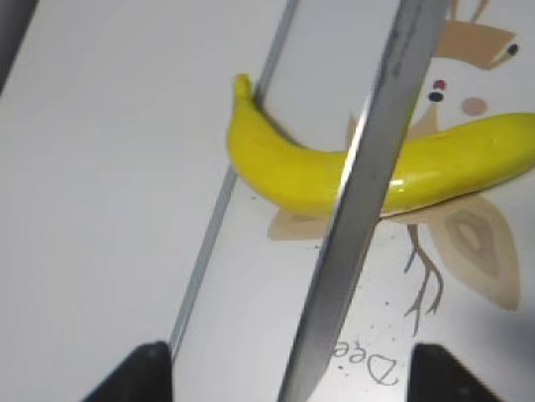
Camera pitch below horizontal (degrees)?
64 degrees
